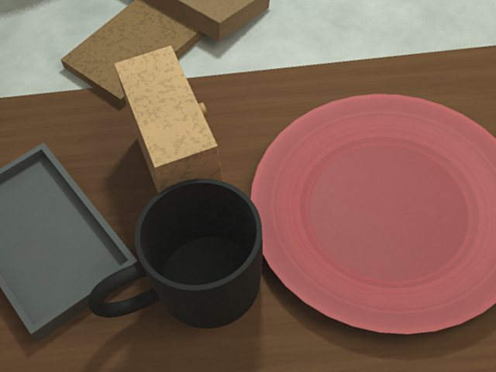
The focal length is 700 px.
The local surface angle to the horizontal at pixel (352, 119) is 13 degrees.
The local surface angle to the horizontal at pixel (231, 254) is 0 degrees.
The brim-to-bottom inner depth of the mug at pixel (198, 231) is 67 millimeters.
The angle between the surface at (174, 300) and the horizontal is 88 degrees.
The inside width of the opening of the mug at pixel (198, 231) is 73 millimeters.
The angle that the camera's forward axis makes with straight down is 33 degrees.
